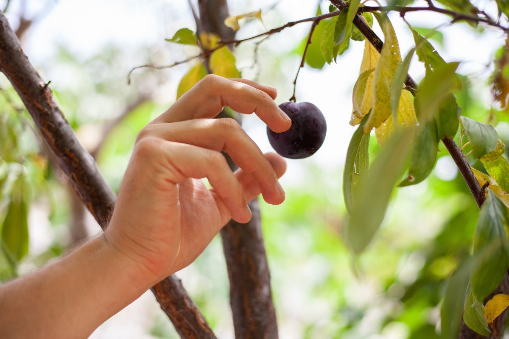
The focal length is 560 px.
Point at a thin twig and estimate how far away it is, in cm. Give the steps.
Position in the image: (236, 42)
Opposite edges: (127, 76), (345, 5)
Size in the image = sqrt((345 - 127)^2 + (76 - 5)^2) = 229 px
Physical size: about 15.6 cm
Depth = focal length * physical size / size in the image = 560 * 15.6 / 229 = 38.1 cm
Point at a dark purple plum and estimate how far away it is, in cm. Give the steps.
Position in the image: (300, 131)
Opposite edges: (284, 156), (315, 106)
Size in the image = sqrt((315 - 284)^2 + (156 - 106)^2) = 59 px
Physical size: about 4.4 cm
Depth = focal length * physical size / size in the image = 560 * 4.4 / 59 = 41.8 cm
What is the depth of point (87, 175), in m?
0.440
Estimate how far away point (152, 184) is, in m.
0.342
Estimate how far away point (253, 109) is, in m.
0.375
